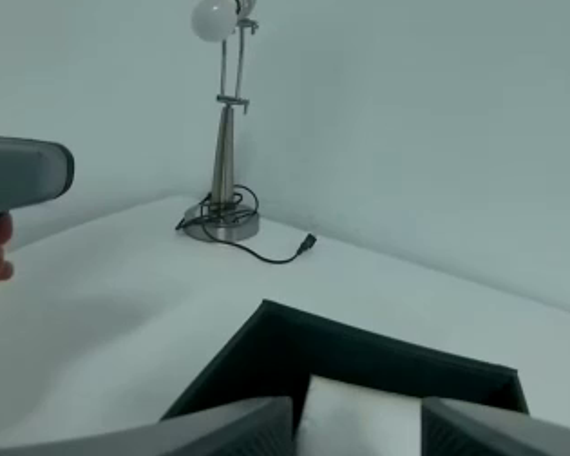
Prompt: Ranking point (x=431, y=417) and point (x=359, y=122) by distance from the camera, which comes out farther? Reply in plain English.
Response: My answer is point (x=359, y=122).

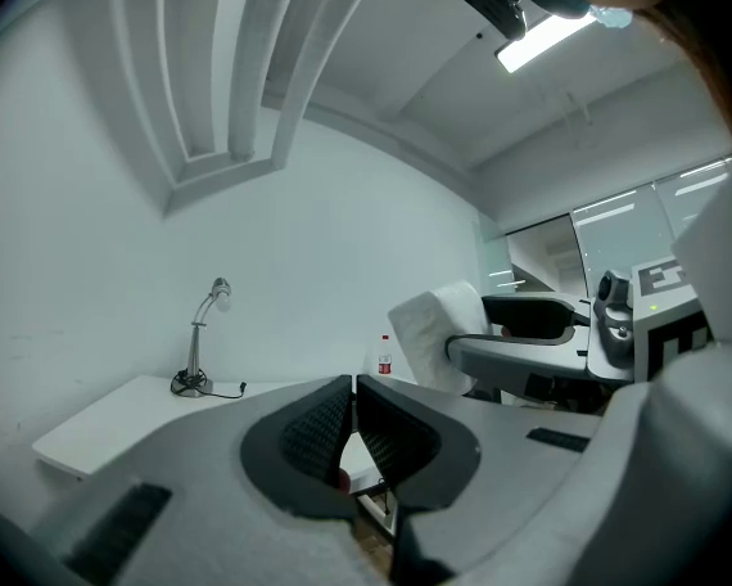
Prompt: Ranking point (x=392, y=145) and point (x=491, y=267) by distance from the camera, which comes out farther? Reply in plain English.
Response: My answer is point (x=491, y=267).

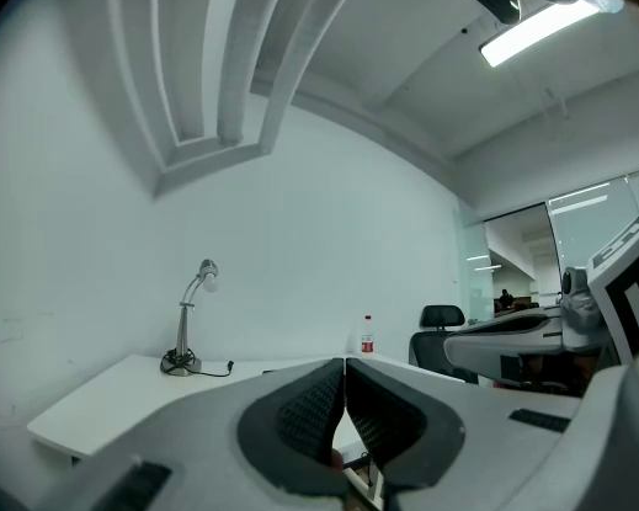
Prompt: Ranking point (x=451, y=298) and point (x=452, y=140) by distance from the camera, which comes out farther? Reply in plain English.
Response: My answer is point (x=452, y=140).

